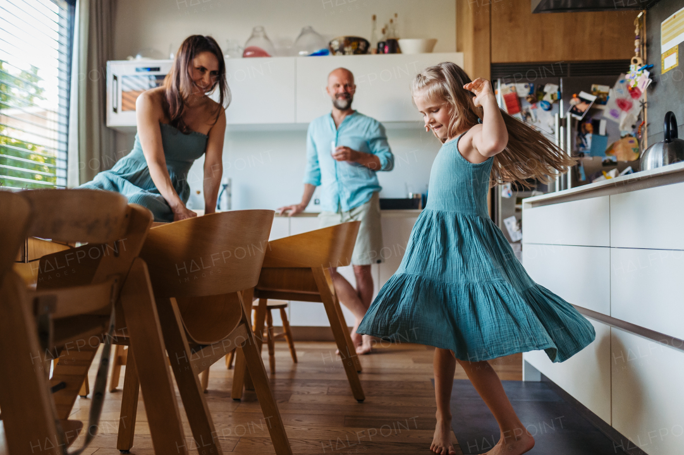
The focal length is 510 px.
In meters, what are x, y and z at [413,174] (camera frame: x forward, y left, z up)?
(3.76, -0.52, 0.39)

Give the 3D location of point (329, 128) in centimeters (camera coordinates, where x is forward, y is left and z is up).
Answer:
(314, 8, 61)

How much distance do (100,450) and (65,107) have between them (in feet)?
8.48

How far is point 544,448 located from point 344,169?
6.34 feet

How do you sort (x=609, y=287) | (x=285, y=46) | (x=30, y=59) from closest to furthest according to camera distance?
(x=609, y=287)
(x=30, y=59)
(x=285, y=46)

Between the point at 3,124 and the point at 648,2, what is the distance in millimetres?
3252

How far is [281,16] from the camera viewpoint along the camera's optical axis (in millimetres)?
3773

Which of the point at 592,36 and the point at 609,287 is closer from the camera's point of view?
the point at 609,287

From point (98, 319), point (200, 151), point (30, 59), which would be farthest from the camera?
point (30, 59)

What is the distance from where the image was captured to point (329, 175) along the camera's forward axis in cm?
314

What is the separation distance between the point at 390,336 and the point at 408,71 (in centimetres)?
246

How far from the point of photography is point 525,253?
2.25 m

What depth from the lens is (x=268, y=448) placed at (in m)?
1.48

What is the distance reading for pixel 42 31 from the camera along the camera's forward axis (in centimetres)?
309

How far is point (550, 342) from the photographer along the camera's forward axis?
1.27m

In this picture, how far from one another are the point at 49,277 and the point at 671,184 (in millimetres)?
1437

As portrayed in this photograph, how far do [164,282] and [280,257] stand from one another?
0.98 m

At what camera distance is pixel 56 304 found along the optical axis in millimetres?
647

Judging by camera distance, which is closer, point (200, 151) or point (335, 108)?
point (200, 151)

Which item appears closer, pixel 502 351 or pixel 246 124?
pixel 502 351

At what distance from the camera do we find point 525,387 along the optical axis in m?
2.16

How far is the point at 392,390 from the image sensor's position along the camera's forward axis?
2071 millimetres

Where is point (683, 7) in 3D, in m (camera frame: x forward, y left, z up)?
(2.04, -1.32, 0.85)
